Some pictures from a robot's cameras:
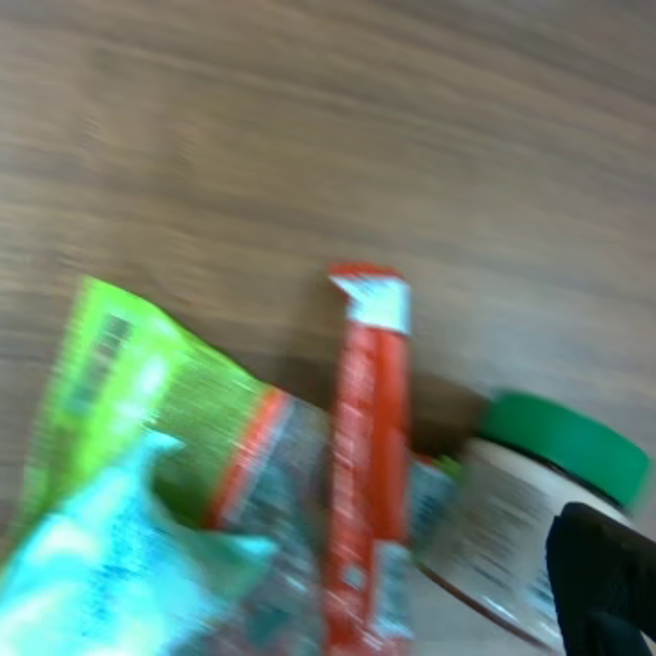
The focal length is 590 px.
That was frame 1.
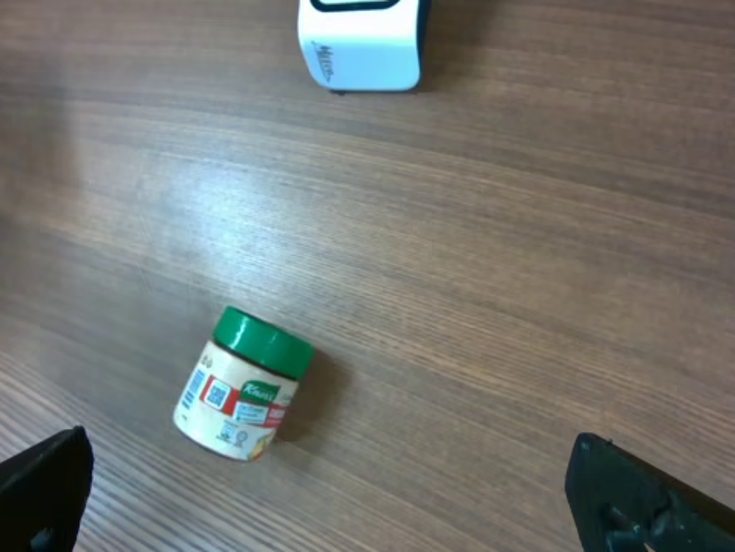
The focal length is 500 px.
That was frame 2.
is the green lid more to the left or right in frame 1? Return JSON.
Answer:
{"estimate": "right"}
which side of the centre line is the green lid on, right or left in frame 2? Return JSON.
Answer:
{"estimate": "left"}
